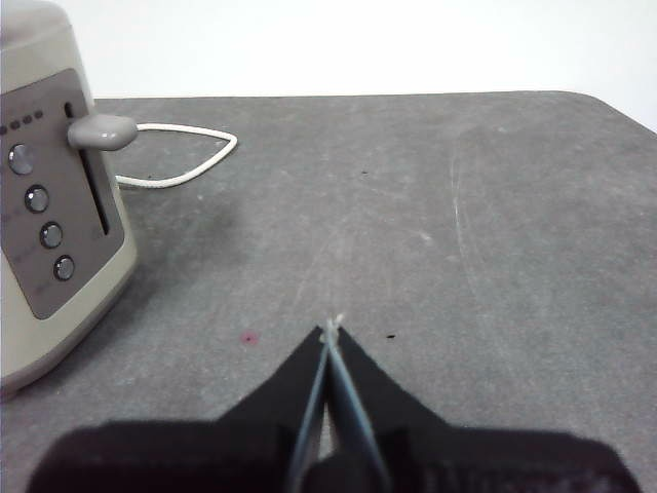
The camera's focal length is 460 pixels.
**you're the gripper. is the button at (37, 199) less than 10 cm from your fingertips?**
No

